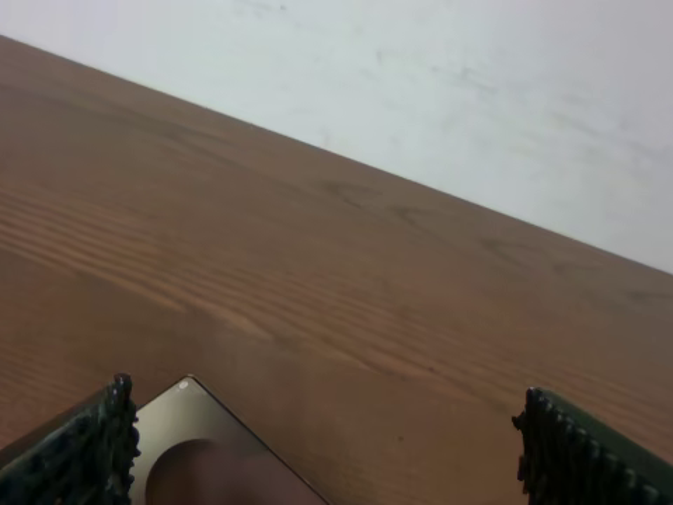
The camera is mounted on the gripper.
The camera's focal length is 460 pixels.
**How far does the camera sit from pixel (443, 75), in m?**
0.539 m

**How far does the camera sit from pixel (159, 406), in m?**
0.235 m

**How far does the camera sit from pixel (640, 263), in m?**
0.648 m

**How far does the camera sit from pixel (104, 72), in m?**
0.576 m

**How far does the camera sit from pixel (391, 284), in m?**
0.410 m

